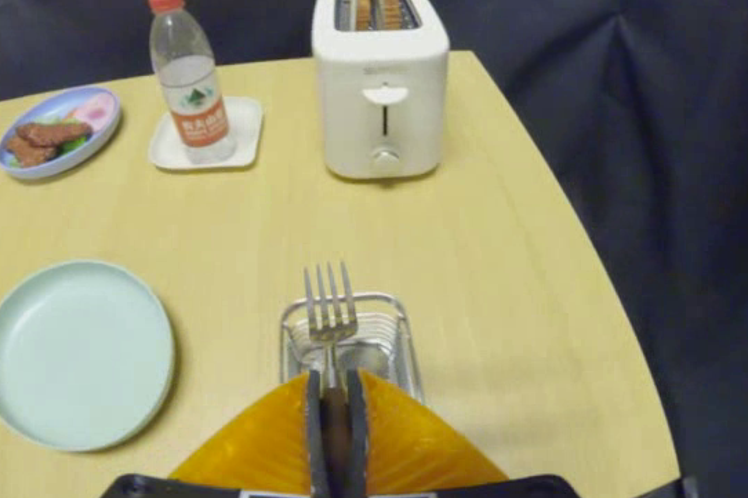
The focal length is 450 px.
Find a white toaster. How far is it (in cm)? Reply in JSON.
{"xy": [378, 65], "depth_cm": 35.0}
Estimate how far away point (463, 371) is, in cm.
29.4
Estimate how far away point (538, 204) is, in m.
0.418
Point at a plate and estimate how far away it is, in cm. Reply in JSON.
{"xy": [90, 106], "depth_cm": 59.4}
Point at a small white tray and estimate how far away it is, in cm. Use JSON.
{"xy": [170, 157], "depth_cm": 50.9}
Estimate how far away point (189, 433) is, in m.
0.265
